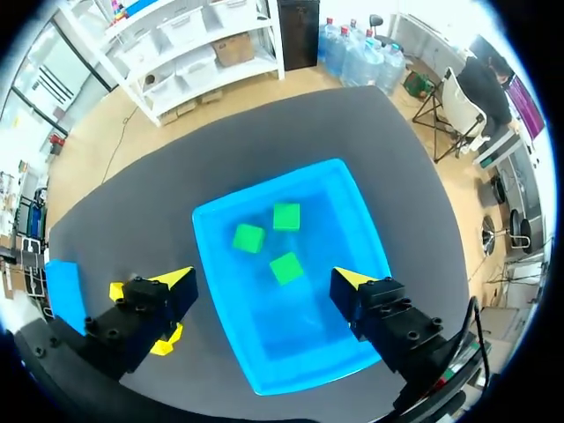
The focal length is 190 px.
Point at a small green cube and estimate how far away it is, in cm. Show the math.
Location: (286, 268)
Edges: (274, 274), (299, 262)
Span in pixels = √((299 − 274)² + (274 − 262)²) = 28 px
True span ≈ 3.0 cm
Distance = focal length × true span / span in pixels = 190 × 3.0 / 28 = 20.4 cm
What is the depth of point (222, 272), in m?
0.190
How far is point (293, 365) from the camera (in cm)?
18.5
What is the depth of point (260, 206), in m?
0.211
